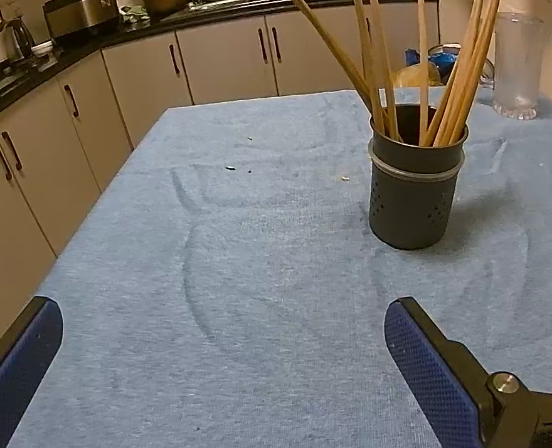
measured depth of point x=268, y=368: 248 millimetres
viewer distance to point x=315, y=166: 443 millimetres
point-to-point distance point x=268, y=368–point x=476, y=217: 241 millimetres
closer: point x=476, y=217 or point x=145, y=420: Point x=145, y=420
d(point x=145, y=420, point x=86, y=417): 44 millimetres
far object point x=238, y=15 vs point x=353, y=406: Point x=238, y=15
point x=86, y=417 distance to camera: 218 millimetres
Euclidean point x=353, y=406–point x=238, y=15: 1454 millimetres
